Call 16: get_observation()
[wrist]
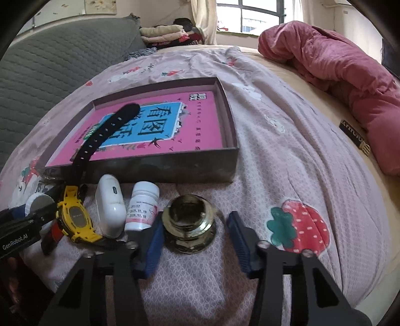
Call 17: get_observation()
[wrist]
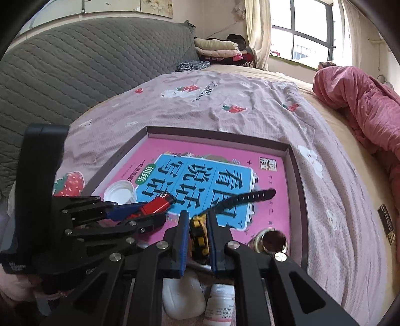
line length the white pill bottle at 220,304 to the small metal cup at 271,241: 7.8 centimeters.
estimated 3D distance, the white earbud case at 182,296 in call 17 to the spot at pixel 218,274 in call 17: 9.1 centimeters.
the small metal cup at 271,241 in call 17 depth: 12.3 centimeters.
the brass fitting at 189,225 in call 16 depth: 9.9 centimeters.
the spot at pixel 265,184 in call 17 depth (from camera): 21.6 centimeters.
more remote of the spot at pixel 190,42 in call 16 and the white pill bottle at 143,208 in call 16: The spot at pixel 190,42 in call 16.
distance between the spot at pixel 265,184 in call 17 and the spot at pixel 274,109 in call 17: 35.9 centimeters.
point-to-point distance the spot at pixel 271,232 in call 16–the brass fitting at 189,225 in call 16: 6.7 centimeters.
